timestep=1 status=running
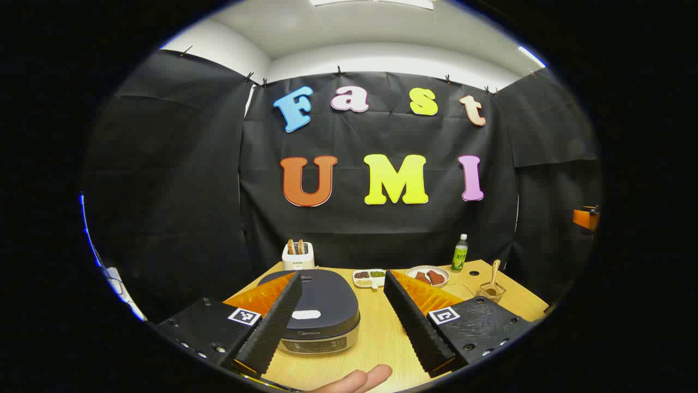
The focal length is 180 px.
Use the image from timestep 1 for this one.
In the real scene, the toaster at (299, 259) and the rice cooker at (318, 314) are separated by 37.9 centimetres, point to point.
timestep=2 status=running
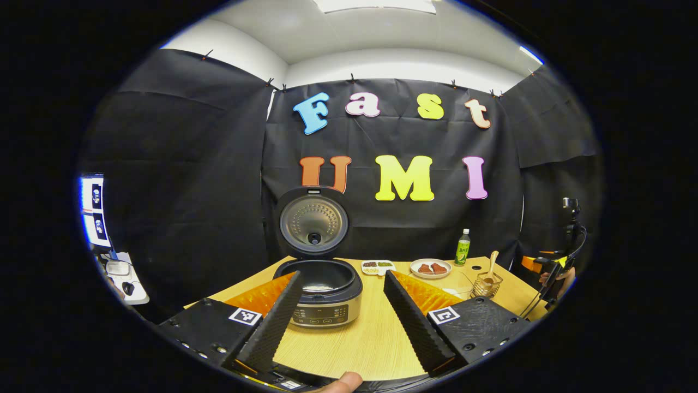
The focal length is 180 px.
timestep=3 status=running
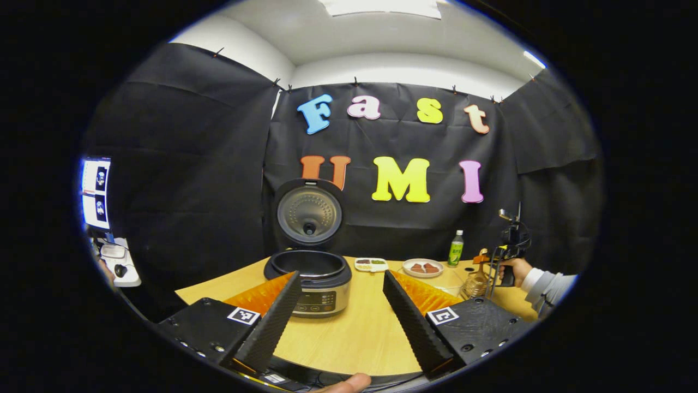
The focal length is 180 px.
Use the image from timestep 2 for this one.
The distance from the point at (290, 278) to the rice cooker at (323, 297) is 22.4 centimetres.
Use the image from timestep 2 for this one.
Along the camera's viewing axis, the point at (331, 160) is 103.7 centimetres out.
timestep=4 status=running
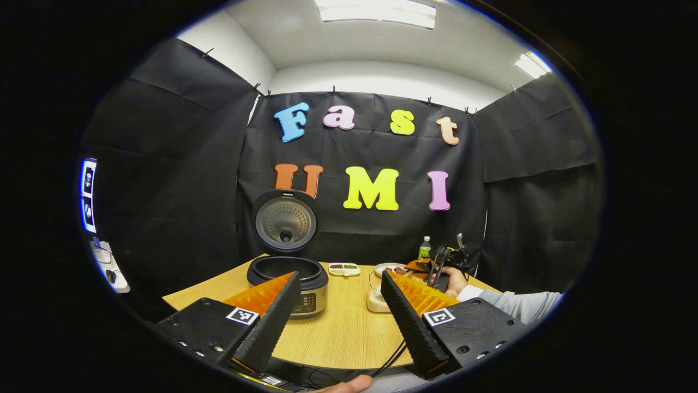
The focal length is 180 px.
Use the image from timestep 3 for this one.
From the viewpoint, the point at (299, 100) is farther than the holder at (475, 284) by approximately 74.9 centimetres.
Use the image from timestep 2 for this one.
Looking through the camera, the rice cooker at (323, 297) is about 29.9 centimetres away.
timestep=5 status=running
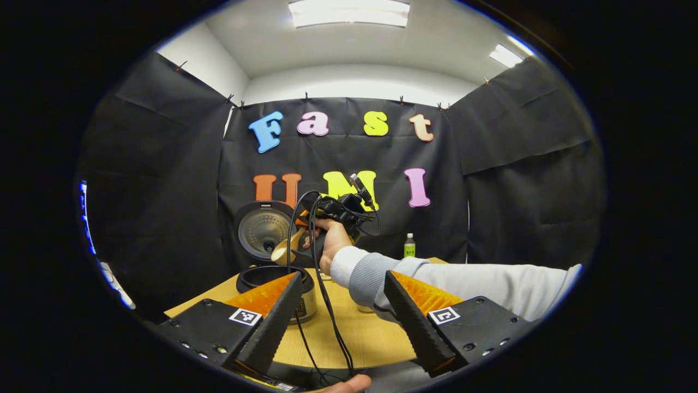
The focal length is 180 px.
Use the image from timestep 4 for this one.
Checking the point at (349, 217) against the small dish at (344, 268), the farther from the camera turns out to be the point at (349, 217).
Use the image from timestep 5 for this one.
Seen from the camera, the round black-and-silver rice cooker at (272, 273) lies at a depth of 48.9 centimetres.
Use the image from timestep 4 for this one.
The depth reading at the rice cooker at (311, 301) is 35.2 centimetres.
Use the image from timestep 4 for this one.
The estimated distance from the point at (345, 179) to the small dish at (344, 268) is 61.8 centimetres.
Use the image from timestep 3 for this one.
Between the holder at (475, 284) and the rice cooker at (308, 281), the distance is 49.6 centimetres.
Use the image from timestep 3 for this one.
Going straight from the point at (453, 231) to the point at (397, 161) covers 62.0 centimetres.
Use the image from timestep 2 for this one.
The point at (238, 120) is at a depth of 82.1 centimetres.
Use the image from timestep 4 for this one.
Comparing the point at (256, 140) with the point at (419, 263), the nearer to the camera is the point at (419, 263).
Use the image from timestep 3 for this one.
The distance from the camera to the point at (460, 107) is 94.1 centimetres.
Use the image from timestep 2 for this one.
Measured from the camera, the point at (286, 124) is 106.1 centimetres away.
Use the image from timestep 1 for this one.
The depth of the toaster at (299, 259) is 57.8 centimetres.
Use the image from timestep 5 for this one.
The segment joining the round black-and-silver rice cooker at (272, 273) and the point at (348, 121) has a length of 118.7 centimetres.
